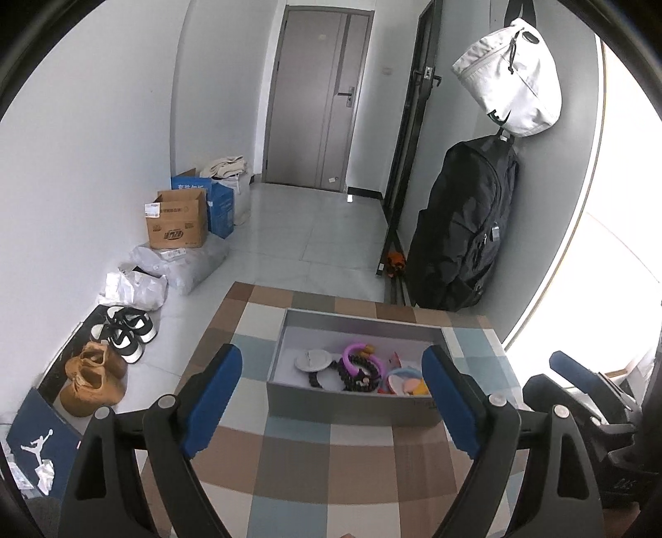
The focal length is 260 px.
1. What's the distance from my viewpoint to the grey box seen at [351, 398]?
about 19.4 centimetres
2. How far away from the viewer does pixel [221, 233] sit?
about 127.5 centimetres
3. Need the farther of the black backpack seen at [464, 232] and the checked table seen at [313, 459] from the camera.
the black backpack
